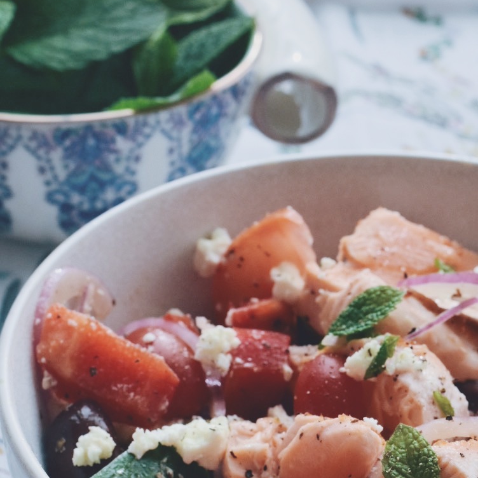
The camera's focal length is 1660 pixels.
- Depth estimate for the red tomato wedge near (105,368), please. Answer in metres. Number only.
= 0.444
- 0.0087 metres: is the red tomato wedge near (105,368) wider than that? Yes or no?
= Yes
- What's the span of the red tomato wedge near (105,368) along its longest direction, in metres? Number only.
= 0.039
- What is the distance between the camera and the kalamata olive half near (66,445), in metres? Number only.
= 0.425
